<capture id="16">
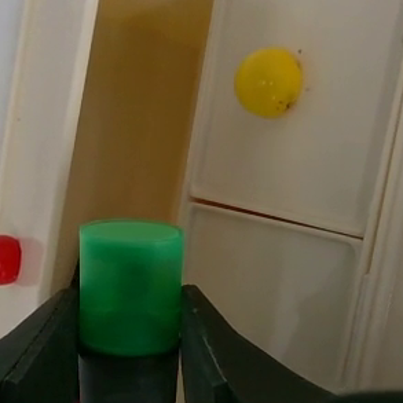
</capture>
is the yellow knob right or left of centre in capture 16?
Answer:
right
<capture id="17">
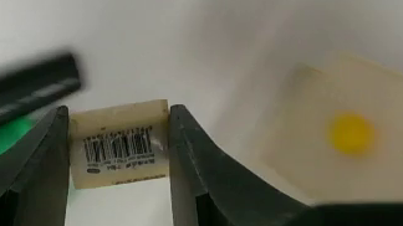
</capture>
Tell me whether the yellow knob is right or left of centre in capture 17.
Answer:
right
